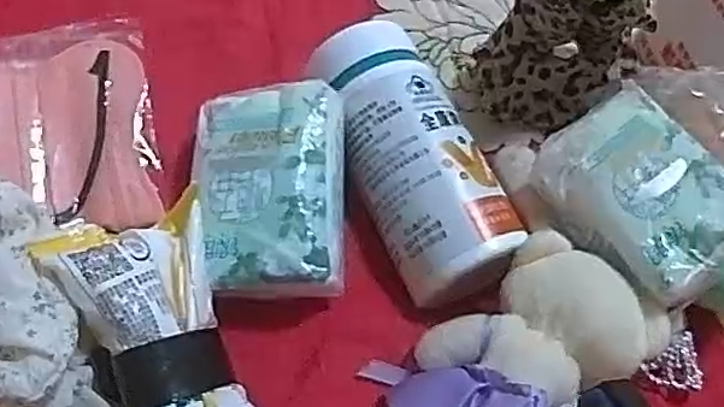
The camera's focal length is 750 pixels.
> Suppose the purple dress near [511, 379] was accidentally set down in the taped snack packet near [175, 370]'s spot. To return it, should it go right or left in this view?
Right.
> Counting pixel rows from the top of the image, which of the purple dress near [511, 379] or the pink mask pack near [31, 129] has the lower row index?
The pink mask pack.
> With x increasing toward the image's left edge, which of the taped snack packet near [175, 370] or the white floral scrunchie near [5, 322] has the larger x?
The white floral scrunchie.
> Which side of the tissue pack near [266, 188] is the inner side, facing the white floral scrunchie near [5, 322], in the image, right or left?
Left.
> In a frame centered on the tissue pack near [266, 188] with image x pointing right, is the x coordinate of the leopard scrunchie near [572, 43] positive or negative?
Positive.
> If a sheet were pulled sideways across the picture so it covered the pink mask pack near [31, 129] before the white bottle near [410, 165], which side would it come from, right or left?
Left.
